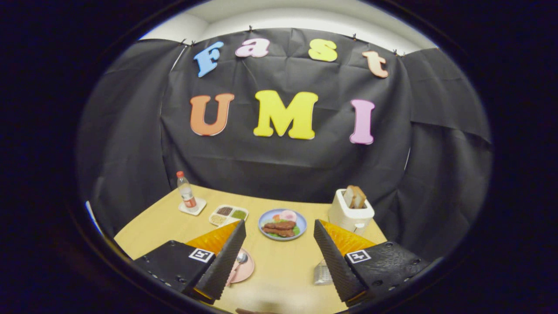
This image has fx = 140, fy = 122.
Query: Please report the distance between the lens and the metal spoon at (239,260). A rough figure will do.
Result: 32 cm
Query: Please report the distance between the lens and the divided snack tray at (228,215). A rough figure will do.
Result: 55 cm
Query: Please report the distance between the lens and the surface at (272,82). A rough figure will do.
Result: 68 cm
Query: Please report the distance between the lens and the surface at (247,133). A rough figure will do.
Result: 77 cm
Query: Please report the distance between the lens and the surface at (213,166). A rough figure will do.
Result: 83 cm
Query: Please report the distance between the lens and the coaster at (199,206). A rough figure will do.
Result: 59 cm
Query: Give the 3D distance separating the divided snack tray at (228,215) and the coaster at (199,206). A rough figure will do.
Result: 18 cm
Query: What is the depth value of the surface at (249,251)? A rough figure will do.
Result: 38 cm
